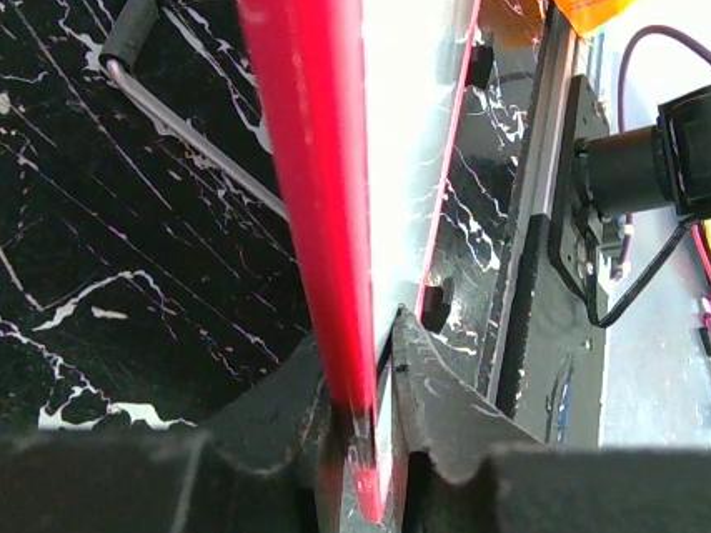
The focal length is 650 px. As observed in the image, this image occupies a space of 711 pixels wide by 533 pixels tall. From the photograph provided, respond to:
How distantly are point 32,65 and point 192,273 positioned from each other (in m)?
0.077

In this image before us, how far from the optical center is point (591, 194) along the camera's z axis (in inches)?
19.11

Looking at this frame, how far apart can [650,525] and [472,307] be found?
1.080ft

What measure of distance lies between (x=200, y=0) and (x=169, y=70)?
0.034 meters

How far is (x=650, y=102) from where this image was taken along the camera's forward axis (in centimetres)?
76.3

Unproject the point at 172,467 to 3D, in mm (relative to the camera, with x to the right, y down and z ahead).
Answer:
(-10, 11, 37)

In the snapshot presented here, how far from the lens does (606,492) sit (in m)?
0.034

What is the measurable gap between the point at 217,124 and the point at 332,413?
0.155 metres

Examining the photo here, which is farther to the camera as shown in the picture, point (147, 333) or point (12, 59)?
point (147, 333)

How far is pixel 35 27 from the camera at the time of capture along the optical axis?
0.184m

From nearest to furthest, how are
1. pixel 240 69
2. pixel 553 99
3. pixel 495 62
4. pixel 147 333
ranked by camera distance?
pixel 147 333, pixel 240 69, pixel 495 62, pixel 553 99

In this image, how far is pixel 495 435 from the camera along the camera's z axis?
85mm

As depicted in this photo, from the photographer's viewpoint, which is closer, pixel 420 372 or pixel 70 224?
pixel 420 372

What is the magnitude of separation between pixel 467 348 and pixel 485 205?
92 mm

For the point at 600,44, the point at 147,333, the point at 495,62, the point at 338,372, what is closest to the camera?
the point at 338,372

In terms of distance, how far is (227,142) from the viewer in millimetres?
234

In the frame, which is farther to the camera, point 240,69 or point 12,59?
point 240,69

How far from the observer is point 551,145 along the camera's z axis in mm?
470

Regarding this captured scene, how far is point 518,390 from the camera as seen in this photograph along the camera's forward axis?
38.4 centimetres

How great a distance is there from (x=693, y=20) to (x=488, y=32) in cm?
43.9

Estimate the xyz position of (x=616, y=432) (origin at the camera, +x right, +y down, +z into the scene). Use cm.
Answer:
(20.1, 12.7, 49.7)

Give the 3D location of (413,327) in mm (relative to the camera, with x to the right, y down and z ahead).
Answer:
(12, 13, 139)

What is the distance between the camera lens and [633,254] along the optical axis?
59.8 cm
